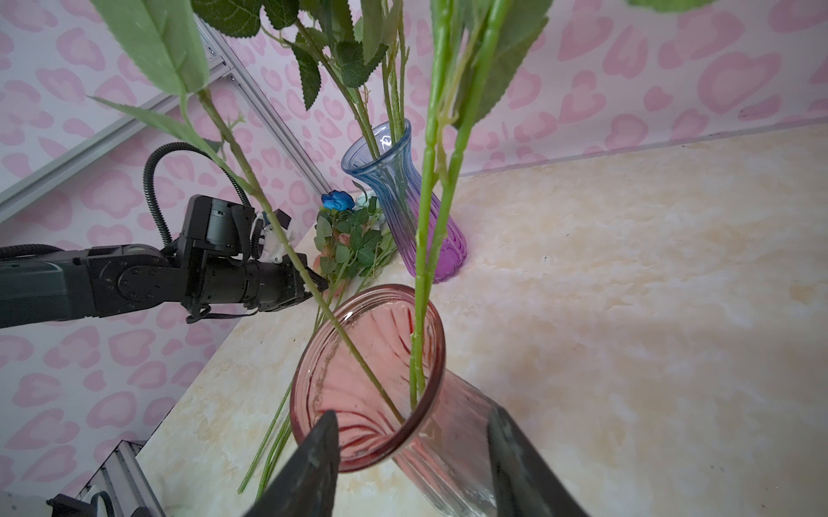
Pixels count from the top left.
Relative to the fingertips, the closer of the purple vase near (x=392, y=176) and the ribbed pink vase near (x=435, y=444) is the ribbed pink vase.
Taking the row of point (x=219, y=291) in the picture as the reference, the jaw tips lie below it.
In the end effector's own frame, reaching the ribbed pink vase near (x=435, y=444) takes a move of 0.7 inches right, 3.7 inches down and 2.1 inches forward.
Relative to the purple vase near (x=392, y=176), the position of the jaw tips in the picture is lower.
